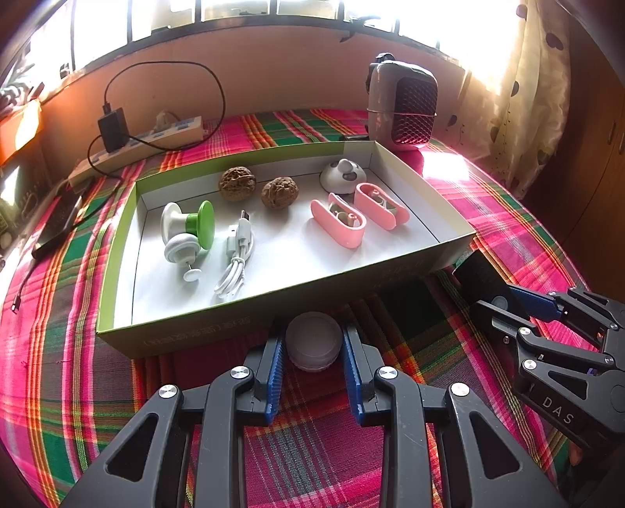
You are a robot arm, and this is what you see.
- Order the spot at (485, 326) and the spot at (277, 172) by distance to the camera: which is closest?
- The spot at (485, 326).
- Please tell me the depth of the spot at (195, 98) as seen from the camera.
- 0.334 m.
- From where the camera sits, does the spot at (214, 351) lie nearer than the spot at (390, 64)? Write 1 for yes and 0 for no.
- 1
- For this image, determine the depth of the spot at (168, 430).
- 0.048 m.
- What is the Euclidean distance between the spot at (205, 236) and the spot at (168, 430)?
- 0.123 m.
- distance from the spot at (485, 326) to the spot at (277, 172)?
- 0.213 m.
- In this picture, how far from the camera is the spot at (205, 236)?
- 0.147 m.
